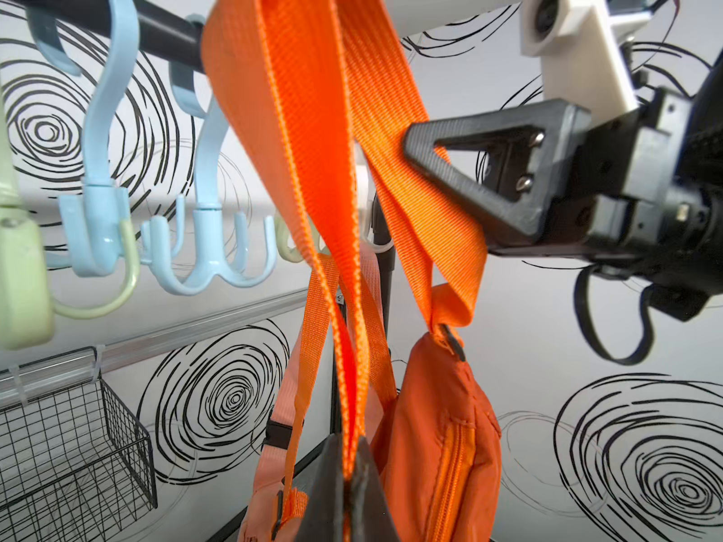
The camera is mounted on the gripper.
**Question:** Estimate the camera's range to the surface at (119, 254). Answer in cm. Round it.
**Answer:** 13 centimetres

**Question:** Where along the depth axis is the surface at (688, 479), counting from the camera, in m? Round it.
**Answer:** 0.48 metres

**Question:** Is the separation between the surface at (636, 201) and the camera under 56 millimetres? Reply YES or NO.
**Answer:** NO

